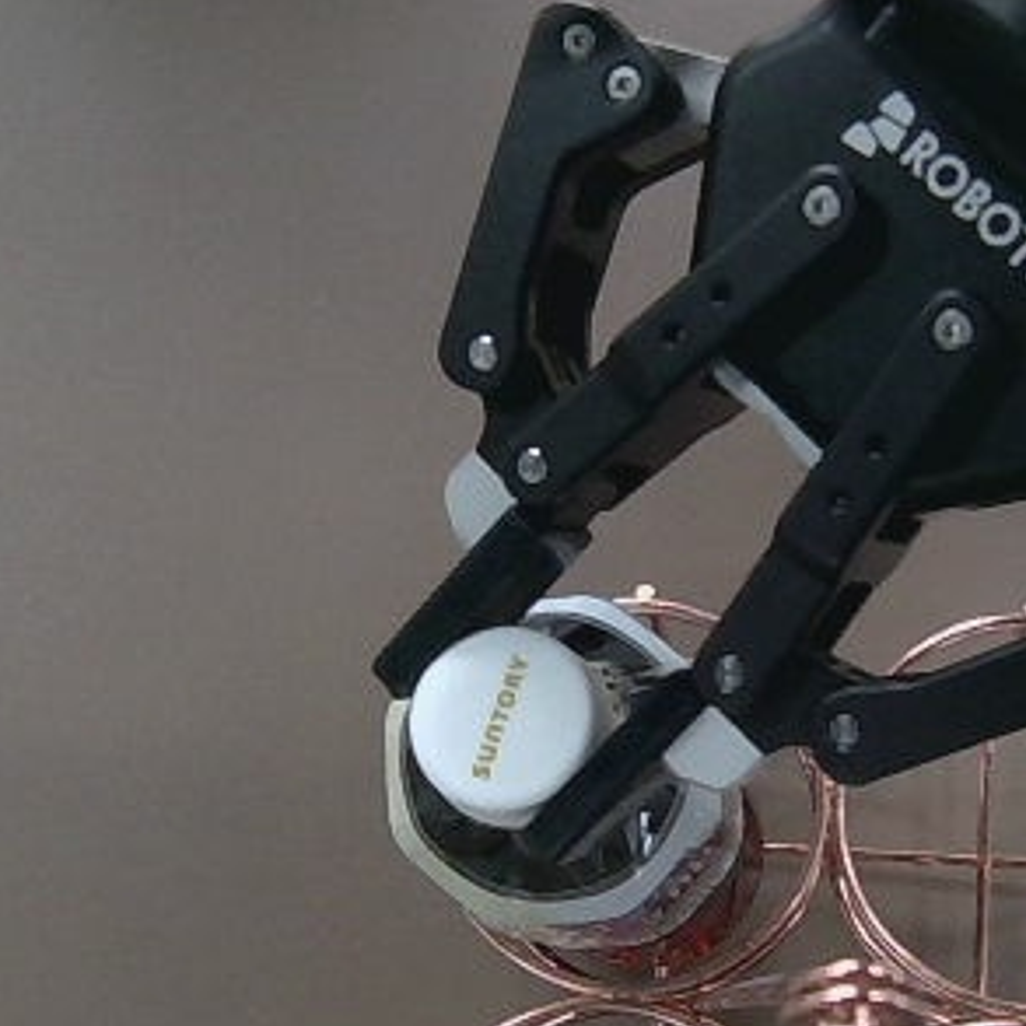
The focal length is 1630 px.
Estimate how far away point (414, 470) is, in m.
0.490
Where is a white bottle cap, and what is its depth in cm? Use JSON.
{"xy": [505, 716], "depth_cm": 25.6}
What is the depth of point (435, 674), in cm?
25.8
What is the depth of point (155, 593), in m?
0.478
